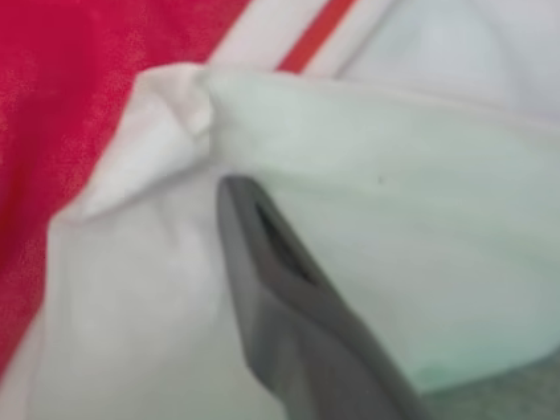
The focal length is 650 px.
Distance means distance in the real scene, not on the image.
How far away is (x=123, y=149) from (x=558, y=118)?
0.213 feet

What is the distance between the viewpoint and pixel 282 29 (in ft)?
0.35

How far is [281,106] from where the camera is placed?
0.348 feet

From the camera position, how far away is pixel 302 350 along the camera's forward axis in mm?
80

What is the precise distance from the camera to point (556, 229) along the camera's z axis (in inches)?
4.32

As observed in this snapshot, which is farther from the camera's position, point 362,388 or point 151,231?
point 151,231

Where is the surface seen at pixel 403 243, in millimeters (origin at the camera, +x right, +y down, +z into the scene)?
(18, 5, 112)

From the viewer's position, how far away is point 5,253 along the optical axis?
0.11m

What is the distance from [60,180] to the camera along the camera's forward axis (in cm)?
10.8

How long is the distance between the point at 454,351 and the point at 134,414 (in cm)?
5.1

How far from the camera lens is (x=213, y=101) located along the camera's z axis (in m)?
0.11

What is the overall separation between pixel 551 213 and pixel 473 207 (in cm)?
1.0

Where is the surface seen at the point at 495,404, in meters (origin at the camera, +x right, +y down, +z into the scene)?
(0.032, 0.030, 0.116)

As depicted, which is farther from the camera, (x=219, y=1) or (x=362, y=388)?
(x=219, y=1)

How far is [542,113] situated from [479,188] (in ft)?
0.05

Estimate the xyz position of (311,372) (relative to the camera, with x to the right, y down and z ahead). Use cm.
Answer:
(0.3, 1.8, 7.9)

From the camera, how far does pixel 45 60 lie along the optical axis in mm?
106

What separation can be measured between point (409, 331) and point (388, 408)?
0.133ft

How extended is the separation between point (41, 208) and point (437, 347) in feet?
0.22

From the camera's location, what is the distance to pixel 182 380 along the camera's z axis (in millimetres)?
106
